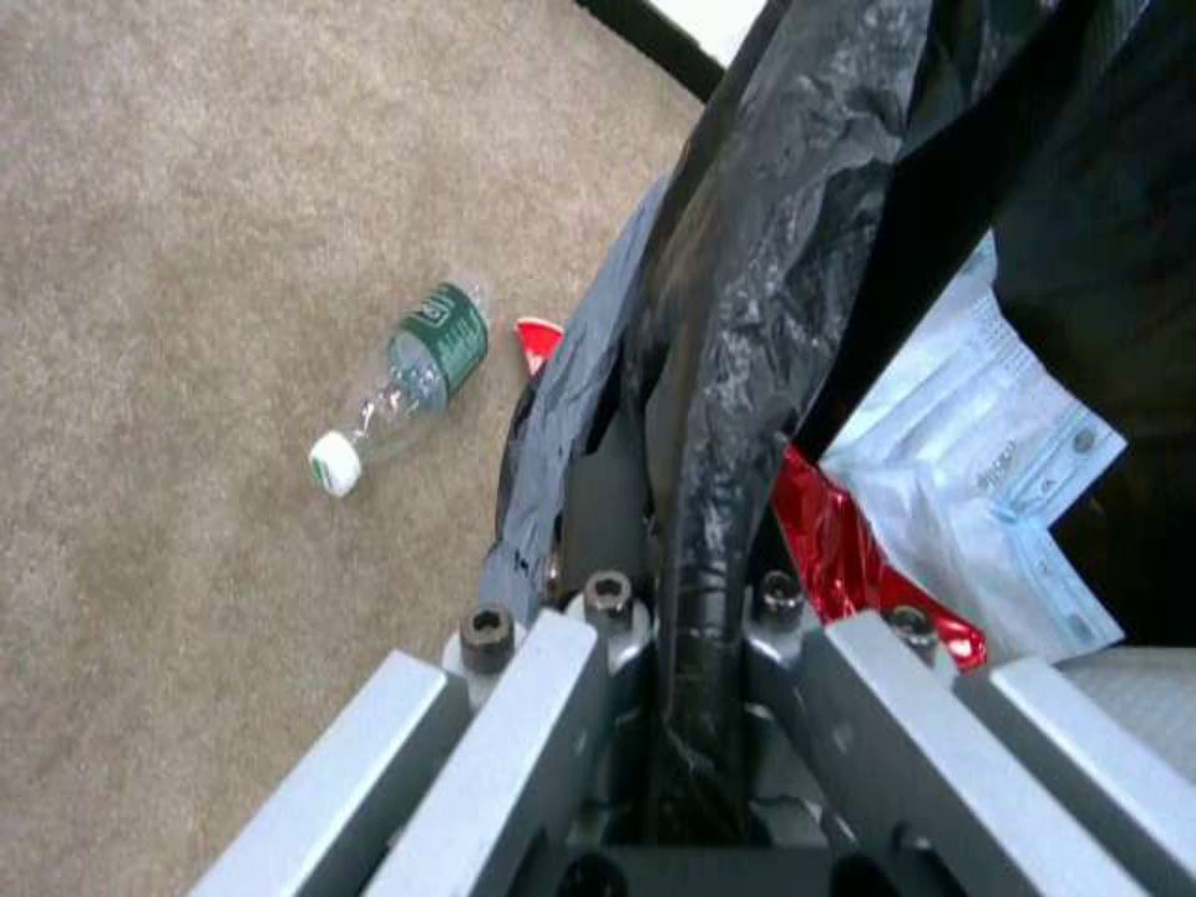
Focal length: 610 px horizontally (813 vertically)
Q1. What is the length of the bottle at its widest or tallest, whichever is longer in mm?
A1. The estimate for the length of the bottle is 215 millimeters.

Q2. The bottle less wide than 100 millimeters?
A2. Yes

